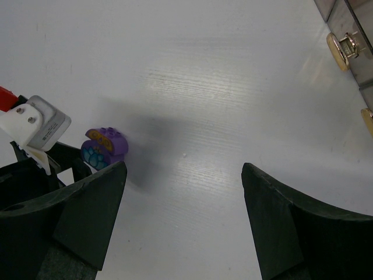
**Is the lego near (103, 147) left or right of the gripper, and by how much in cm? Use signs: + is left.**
12.5

